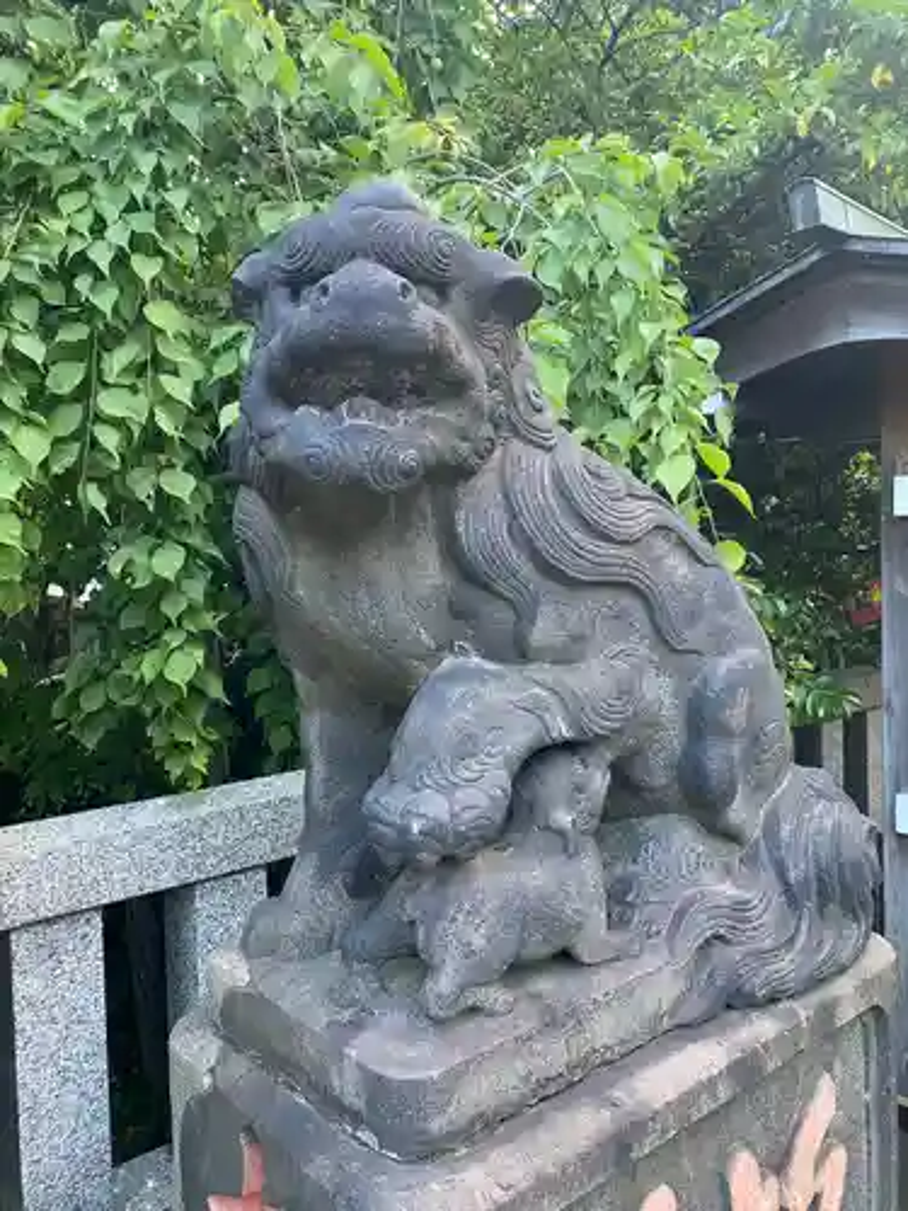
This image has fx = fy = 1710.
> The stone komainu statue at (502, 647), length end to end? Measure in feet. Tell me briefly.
At full length, the stone komainu statue at (502, 647) measures close to 3 feet.
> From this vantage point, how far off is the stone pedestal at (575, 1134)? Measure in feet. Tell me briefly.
From where the picture was taken, the stone pedestal at (575, 1134) is about 6 feet away.
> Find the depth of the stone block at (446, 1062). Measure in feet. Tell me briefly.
The stone block at (446, 1062) sits 5 feet from the camera.
